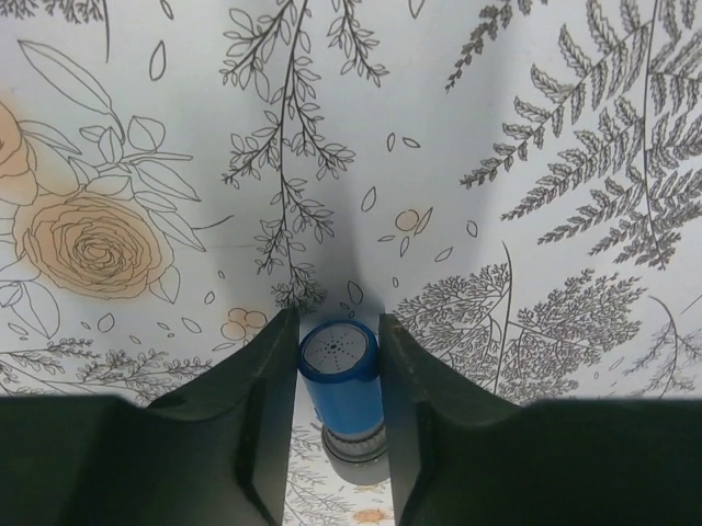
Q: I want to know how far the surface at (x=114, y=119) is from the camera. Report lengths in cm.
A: about 10 centimeters
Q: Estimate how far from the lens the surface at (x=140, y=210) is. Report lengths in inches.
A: about 5 inches
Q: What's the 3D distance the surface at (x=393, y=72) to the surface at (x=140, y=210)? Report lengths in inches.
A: about 3 inches
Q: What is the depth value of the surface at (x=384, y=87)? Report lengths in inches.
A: about 4 inches
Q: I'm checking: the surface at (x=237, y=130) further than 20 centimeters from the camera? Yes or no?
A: no
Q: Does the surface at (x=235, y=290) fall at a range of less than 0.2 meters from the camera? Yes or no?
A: yes
